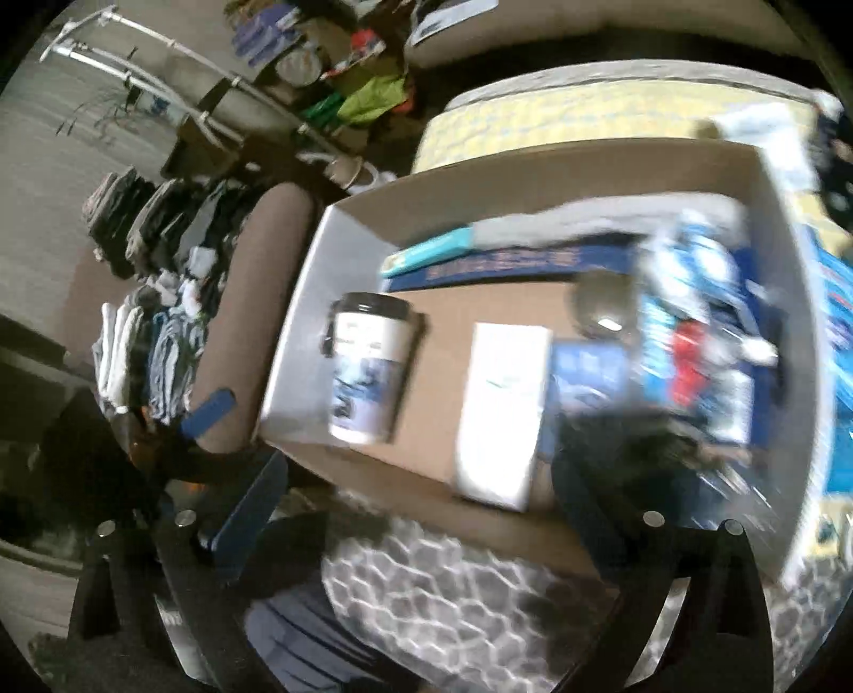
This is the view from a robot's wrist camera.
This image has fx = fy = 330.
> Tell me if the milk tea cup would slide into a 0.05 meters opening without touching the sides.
no
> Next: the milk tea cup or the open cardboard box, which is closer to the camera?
open cardboard box
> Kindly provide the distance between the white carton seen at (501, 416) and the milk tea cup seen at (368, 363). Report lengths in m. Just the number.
0.13
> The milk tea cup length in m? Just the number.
0.14
